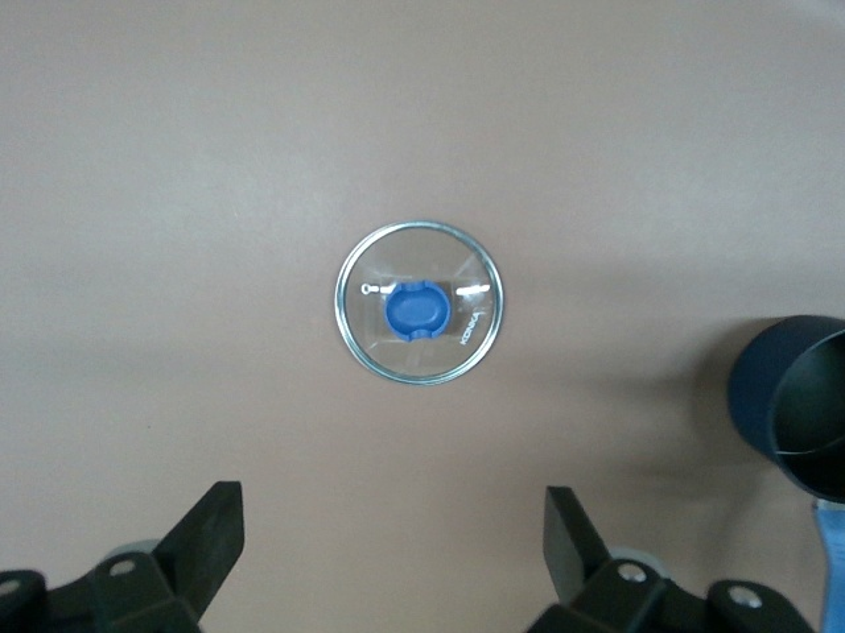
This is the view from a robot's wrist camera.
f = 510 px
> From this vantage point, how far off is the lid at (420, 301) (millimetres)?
About 475 millimetres.
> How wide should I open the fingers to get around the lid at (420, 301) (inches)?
Just about 6.8 inches.
